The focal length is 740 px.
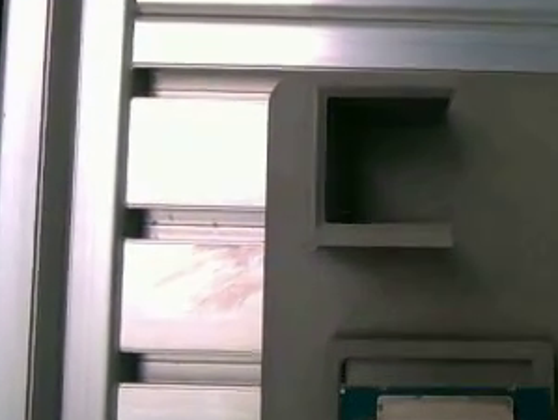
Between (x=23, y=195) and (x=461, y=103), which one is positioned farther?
(x=23, y=195)

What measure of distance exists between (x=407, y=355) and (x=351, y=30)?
0.300ft

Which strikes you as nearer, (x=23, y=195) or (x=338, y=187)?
(x=338, y=187)

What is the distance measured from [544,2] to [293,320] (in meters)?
0.11

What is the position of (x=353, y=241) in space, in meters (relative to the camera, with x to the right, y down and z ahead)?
(0.017, 0.007, 0.161)

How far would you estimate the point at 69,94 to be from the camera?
8.64 inches

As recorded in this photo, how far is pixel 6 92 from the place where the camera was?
0.22m

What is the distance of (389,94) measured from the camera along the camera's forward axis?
0.16 m

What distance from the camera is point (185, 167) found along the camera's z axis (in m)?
0.21

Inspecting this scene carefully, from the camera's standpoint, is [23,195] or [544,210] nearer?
[544,210]

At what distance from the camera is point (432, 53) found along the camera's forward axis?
205 mm

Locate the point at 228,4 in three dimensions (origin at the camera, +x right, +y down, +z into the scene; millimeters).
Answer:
(-14, -59, 214)

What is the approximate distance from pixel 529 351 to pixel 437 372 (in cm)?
2.4

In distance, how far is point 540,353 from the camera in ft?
0.59

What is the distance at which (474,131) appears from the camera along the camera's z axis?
7.73 inches

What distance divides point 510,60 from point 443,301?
0.231 feet

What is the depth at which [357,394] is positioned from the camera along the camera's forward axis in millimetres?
161

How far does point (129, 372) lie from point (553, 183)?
12.9 centimetres

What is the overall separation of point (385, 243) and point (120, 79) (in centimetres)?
9.8

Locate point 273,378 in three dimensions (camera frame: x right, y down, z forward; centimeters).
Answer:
(-0.1, 4.5, 20.1)

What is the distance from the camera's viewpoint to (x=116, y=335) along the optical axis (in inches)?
8.50
